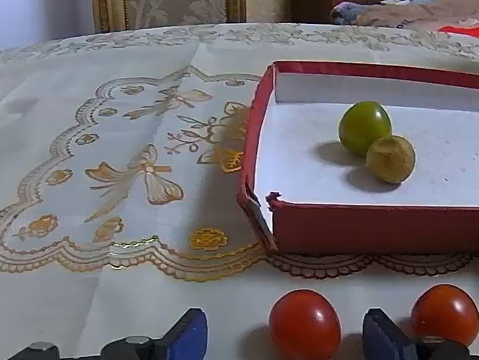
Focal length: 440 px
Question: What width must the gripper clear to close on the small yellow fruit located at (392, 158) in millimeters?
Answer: 28 millimeters, roughly.

